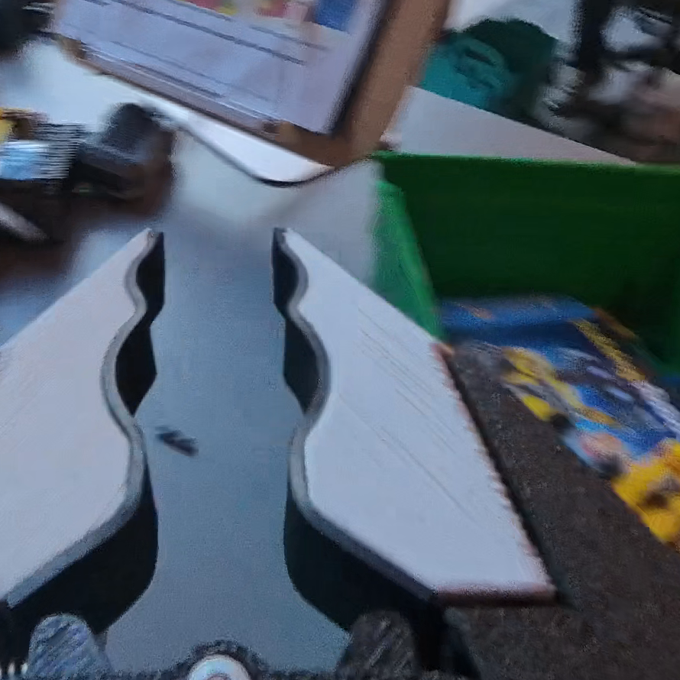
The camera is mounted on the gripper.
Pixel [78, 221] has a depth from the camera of 0.43 m.
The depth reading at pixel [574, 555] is 0.08 m.
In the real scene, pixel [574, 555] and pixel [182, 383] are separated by 0.30 m, point to point.
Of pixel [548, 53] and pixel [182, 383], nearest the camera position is pixel [182, 383].
